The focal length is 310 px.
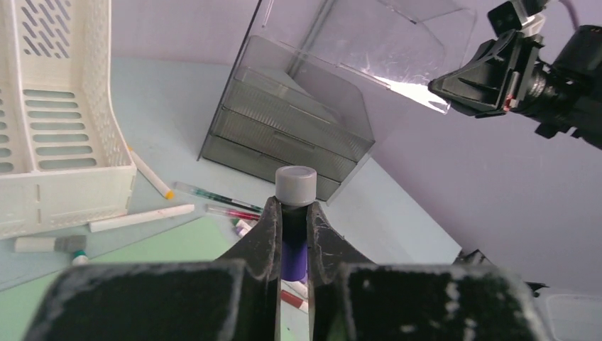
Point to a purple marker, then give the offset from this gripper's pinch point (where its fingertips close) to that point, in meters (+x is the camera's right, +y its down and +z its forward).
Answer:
[294, 187], offset (-0.002, -0.011, -0.020)

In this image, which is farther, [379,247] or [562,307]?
[379,247]

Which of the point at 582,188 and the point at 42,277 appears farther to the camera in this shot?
the point at 582,188

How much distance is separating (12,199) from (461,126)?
78.5 centimetres

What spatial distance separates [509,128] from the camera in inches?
25.92

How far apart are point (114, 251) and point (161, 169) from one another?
0.478 feet

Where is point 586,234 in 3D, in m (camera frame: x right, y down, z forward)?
(0.574, 0.126, 0.612)

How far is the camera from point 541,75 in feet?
1.224

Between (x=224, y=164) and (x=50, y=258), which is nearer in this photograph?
(x=50, y=258)

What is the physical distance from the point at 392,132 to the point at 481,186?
0.837ft

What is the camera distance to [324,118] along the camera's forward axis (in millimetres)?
495

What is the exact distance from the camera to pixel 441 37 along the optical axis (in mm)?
436

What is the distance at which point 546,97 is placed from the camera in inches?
14.89

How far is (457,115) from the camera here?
717mm

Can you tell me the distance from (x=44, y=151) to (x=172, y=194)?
159 mm

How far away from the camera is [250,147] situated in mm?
508

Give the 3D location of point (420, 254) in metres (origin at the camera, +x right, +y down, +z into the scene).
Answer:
(0.239, 0.168, 0.614)

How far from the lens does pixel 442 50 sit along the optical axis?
430mm
